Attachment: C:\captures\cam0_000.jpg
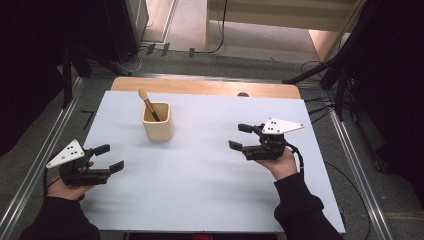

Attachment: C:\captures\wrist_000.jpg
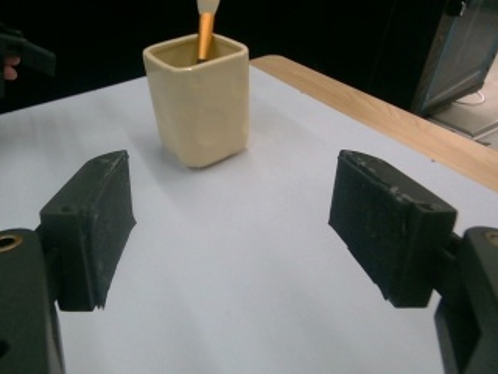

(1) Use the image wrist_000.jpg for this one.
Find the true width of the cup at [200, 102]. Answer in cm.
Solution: 9.4 cm.
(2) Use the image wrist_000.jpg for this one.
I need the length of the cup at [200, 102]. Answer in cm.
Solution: 13.8 cm.
